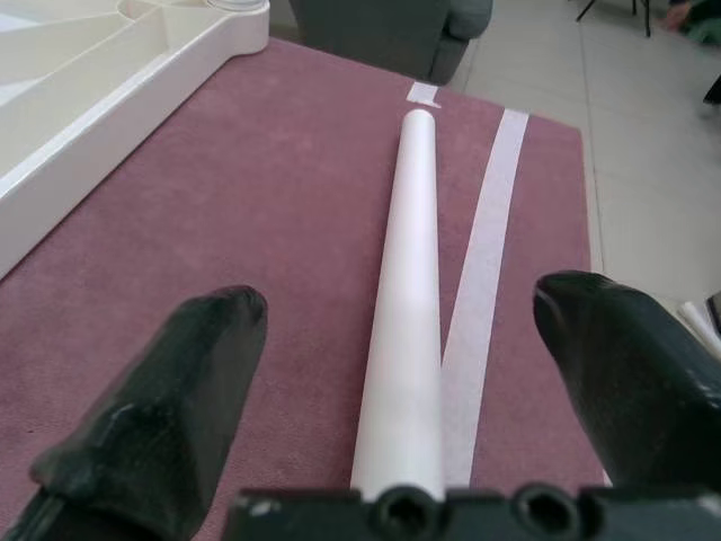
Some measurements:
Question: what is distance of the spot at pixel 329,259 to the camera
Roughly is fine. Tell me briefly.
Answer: 0.26 meters from the camera.

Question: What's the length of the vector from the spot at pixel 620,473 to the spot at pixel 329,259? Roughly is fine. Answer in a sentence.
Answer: That's roughly 0.20 meters.

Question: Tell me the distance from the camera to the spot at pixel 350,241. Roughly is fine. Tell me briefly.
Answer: 0.27 meters from the camera.

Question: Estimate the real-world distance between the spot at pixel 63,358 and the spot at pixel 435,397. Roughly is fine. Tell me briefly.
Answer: Roughly 0.16 meters in a straight line.

